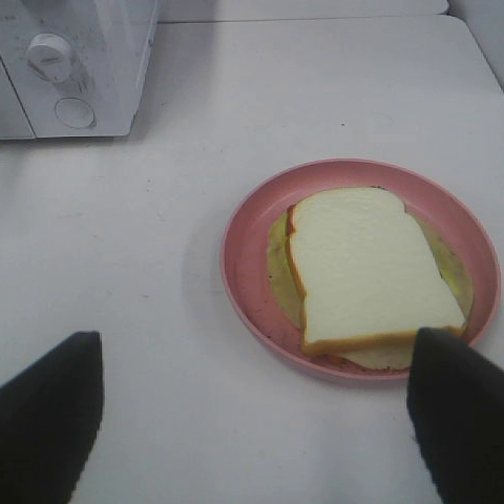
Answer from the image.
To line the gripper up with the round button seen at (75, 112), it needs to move 16.3 centimeters left.
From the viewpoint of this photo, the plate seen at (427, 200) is 45.2 centimeters away.
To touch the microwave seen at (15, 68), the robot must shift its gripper 20.2 centimeters left, 4.0 centimeters up and 38.5 centimeters forward.
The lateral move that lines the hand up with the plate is 15.4 centimeters right.
